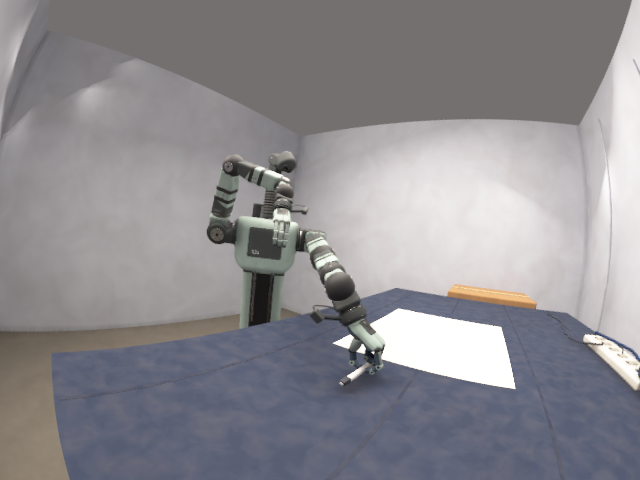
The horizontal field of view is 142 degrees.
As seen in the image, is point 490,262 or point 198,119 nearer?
point 490,262

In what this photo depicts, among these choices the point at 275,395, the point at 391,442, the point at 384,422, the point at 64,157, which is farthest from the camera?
the point at 64,157

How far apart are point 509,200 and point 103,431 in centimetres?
294.1

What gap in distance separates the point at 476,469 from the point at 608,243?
2268 millimetres

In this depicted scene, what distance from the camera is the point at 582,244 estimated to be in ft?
5.159

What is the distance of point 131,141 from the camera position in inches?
70.22

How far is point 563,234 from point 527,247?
0.430 meters

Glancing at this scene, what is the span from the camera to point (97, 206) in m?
1.615

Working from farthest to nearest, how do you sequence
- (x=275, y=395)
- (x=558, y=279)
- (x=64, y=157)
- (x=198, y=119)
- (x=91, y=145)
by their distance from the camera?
(x=198, y=119) → (x=558, y=279) → (x=91, y=145) → (x=64, y=157) → (x=275, y=395)

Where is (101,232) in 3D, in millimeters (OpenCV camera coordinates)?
(-1878, -64, 1669)

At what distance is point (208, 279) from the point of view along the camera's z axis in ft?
8.726

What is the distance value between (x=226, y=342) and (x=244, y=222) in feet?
1.866

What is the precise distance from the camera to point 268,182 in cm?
93.6

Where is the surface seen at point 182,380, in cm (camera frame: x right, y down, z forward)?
(-26.1, 26.7, 39.3)

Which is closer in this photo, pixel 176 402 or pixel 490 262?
pixel 176 402

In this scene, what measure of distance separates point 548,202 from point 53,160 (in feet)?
14.497

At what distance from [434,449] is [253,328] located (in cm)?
61.1

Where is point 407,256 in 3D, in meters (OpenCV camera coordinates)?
(0.941, 0.177, 2.672)

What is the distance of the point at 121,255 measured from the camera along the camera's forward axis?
6.044 ft

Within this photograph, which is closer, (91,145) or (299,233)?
(299,233)

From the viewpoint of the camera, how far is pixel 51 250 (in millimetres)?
1281

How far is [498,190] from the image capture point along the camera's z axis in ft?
7.004

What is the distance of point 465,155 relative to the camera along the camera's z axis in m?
2.342
